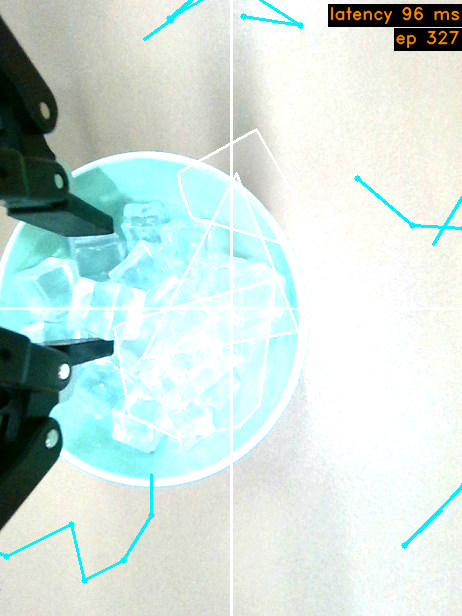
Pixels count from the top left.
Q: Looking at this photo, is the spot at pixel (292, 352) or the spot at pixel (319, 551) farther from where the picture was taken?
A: spot at pixel (319, 551)
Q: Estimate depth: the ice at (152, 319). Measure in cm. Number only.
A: 16.6
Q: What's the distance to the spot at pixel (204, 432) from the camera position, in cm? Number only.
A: 16.1
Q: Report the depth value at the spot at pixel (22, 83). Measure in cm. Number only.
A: 9.8
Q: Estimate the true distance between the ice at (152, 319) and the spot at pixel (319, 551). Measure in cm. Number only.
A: 14.7
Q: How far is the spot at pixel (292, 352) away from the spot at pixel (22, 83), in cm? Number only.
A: 11.7
